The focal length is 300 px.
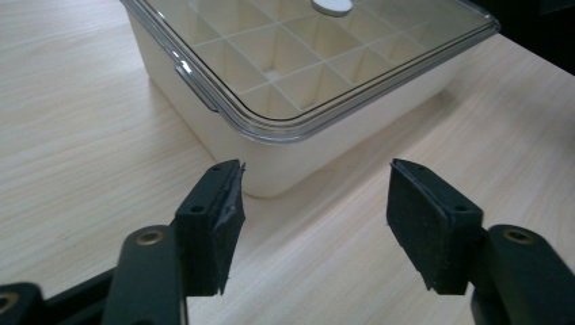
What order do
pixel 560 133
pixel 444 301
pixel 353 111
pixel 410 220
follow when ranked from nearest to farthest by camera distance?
pixel 410 220 < pixel 353 111 < pixel 444 301 < pixel 560 133

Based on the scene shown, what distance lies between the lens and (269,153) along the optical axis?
163mm

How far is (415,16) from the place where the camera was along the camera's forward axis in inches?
13.03

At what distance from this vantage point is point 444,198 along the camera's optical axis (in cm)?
7.5

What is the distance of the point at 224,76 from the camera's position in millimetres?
266

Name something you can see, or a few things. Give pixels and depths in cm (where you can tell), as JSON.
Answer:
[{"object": "lid latch", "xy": [197, 84], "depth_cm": 16.0}, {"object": "box", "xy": [305, 67]}]

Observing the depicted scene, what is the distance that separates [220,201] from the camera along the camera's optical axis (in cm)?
7.8

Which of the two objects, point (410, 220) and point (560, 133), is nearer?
point (410, 220)

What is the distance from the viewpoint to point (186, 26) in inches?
10.90

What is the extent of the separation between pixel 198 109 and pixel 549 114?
406 millimetres

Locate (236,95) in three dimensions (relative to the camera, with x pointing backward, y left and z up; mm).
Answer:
(-155, 27, 36)

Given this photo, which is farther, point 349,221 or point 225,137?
point 349,221

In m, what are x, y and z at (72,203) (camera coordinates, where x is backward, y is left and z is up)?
(-0.191, 0.141, -0.027)

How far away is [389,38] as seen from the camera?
29.4 cm

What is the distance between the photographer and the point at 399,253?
0.212 m

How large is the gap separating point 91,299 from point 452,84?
0.398m

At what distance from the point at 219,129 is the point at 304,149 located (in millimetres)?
55

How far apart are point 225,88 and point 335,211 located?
0.402ft
